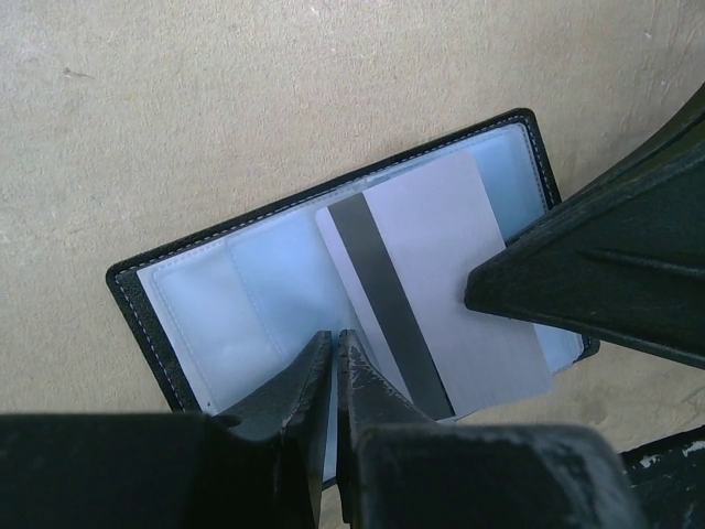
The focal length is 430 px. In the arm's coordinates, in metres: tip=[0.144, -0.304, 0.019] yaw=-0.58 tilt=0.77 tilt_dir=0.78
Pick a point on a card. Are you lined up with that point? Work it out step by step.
Card: at (404, 239)
Where the gripper would land if it went straight down: (330, 335)
Error right in the image ≈ 0.024 m
Error up in the image ≈ 0.035 m
Image right, in the arm's axes = (cos(yaw), sin(yaw)) = (cos(-0.58), sin(-0.58)) = (0.836, -0.548)
Image up, in the arm's axes = (-sin(yaw), cos(yaw)) = (0.548, 0.836)
Move = error right × image right + error up × image up = 0.024 × (0.836, -0.548) + 0.035 × (0.548, 0.836) = (0.039, 0.016) m
New position = tip + move = (0.144, -0.304) + (0.039, 0.016) = (0.183, -0.288) m
Distance to move = √(0.039² + 0.016²) = 0.042 m
Lined up (within 0.02 m)? 0.042 ≥ 0.02, so no
